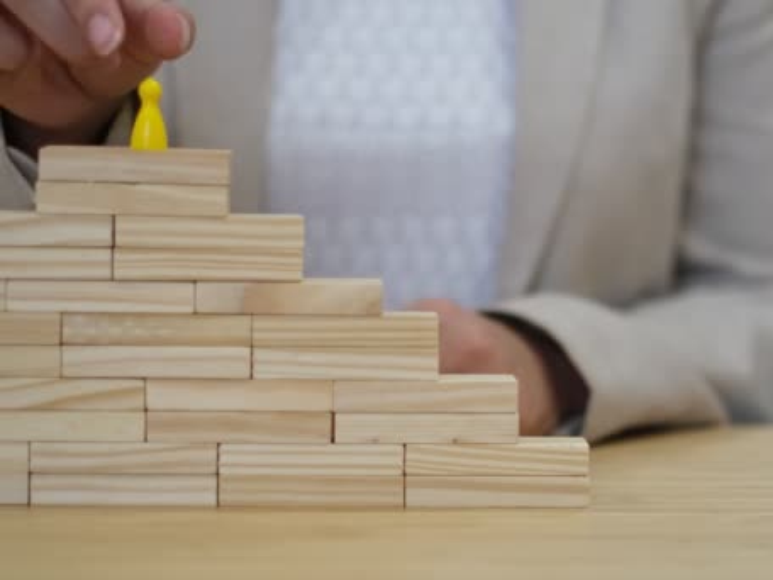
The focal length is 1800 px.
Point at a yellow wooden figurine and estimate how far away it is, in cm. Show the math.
Position in the image: (150, 119)
Edge pixels: (150, 78), (150, 150)
Span in pixels = 150 - 78 = 72 px
Actual span ~ 2.8 cm
Depth = focal length * actual span / span in pixels = 1800 * 2.8 / 72 = 70.0 cm
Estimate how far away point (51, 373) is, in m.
0.70
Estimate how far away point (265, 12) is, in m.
0.96
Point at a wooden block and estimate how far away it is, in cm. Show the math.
Position in the image: (131, 199)
Edge pixels: (36, 197), (228, 200)
Span in pixels = sqrt((228 - 36)**2 + (200 - 197)**2) = 192 px
Actual span ~ 7.4 cm
Depth = focal length * actual span / span in pixels = 1800 * 7.4 / 192 = 69.4 cm
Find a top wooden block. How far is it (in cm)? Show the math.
Position in the image: (134, 165)
Edge pixels: (39, 163), (228, 168)
Span in pixels = sqrt((228 - 39)**2 + (168 - 163)**2) = 189 px
Actual span ~ 7.3 cm
Depth = focal length * actual span / span in pixels = 1800 * 7.3 / 189 = 69.5 cm
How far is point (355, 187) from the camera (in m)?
1.05
